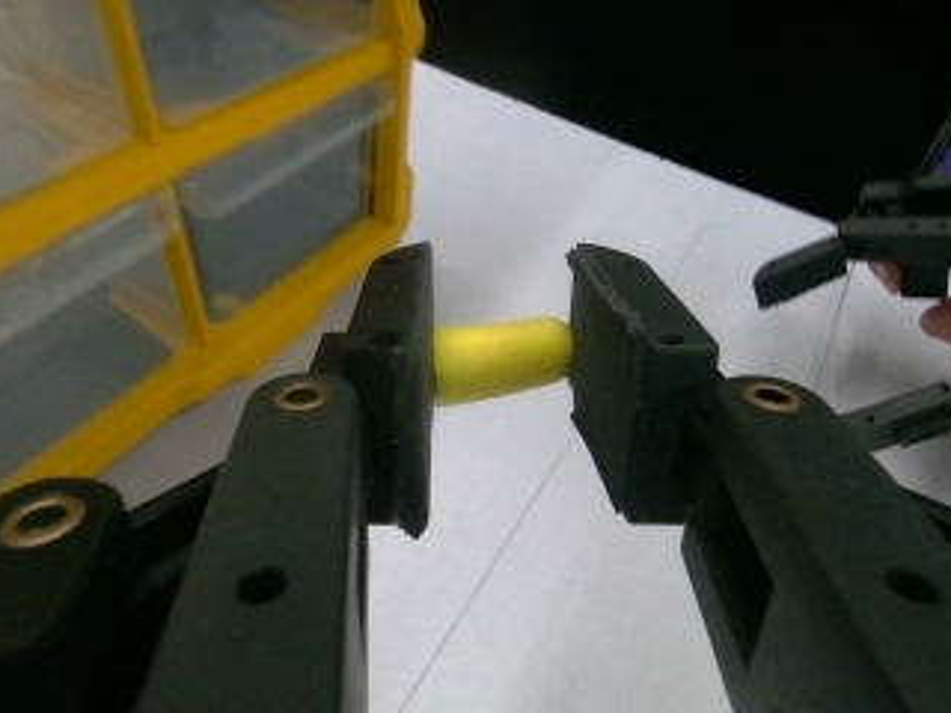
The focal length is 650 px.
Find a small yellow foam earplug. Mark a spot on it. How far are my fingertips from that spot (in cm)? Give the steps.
Where the fingertips would meet: at (486, 328), depth ~ 10.8 cm
Small yellow foam earplug: at (506, 357), depth ~ 9.3 cm
Forward = object depth - fingertip depth = 9.3 - 10.8 = -1.5 cm
Right of the fingertips ~ 0.2 cm
Down from the fingertips ~ 0.5 cm
Straight-line distance = sqrt(forward**2 + right**2 + down**2) = sqrt((-1.5)**2 + 0.2**2 + 0.5**2) = 1.6 cm
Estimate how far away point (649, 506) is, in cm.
9.1
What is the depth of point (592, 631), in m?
0.24
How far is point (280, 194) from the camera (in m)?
0.28
